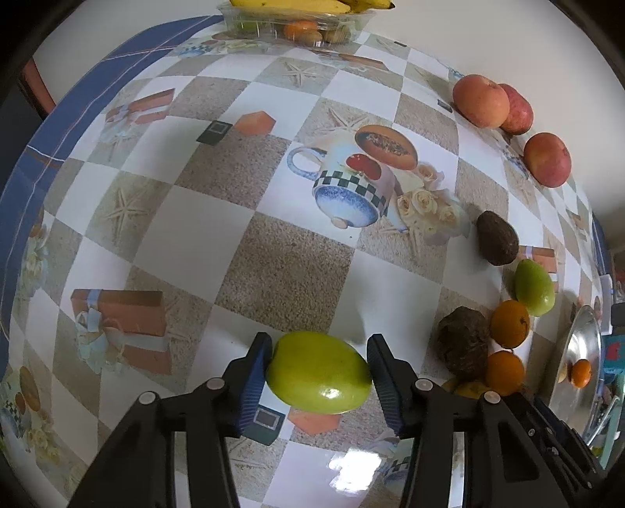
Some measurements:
distance camera the point at column 267, row 369
Reply in plain English. Answer: Approximately 10.0 cm.
Is the point at column 127, row 253 at less than 9 cm from the camera? Answer: no
depth check: the point at column 418, row 111 vs the point at column 520, row 276, which is farther
Reply in plain English. Answer: The point at column 418, row 111 is more distant.
